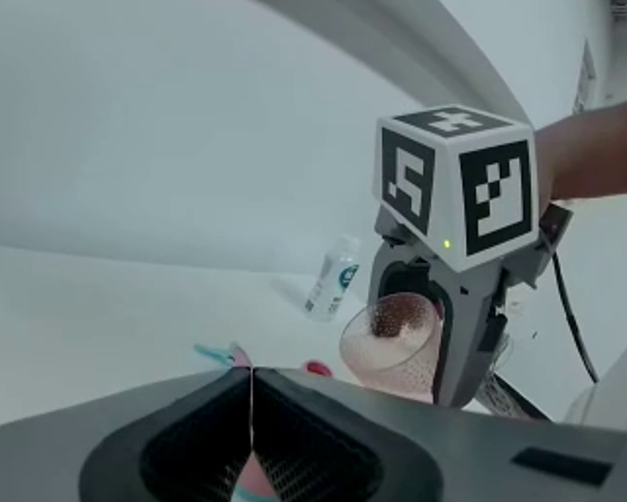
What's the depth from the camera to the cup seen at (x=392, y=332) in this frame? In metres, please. That's 0.250m.
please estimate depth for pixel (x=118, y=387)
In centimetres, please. Looks like 27.5cm.
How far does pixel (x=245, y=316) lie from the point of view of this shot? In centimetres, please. Close to 51.5cm.
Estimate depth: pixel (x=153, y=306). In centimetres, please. That's 42.5cm.
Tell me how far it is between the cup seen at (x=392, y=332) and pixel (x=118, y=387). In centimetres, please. 29.6cm
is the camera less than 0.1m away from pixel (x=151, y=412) yes
